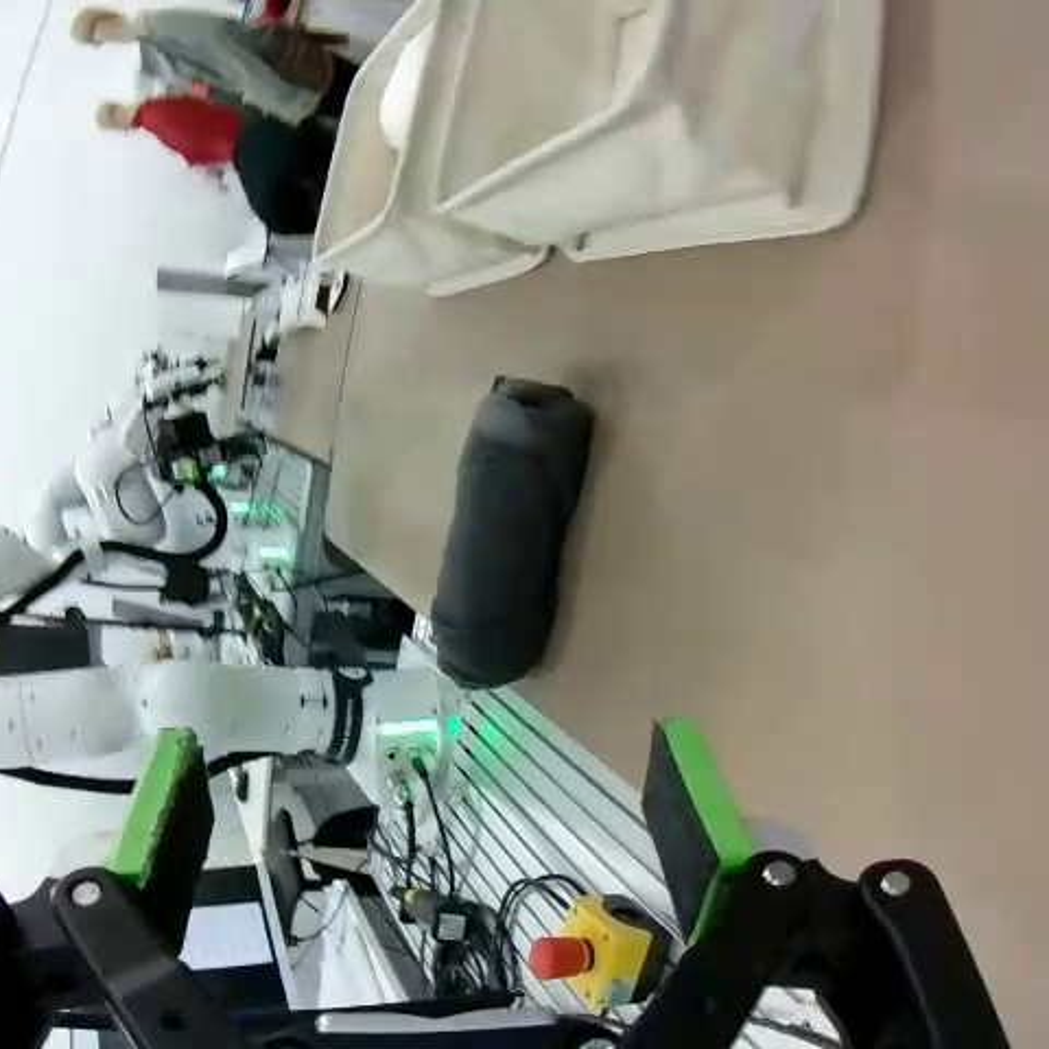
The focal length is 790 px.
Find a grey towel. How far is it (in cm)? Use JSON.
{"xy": [508, 560], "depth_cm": 50.1}
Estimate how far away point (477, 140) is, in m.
0.510
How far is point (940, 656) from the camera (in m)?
0.262
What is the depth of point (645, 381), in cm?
47.2
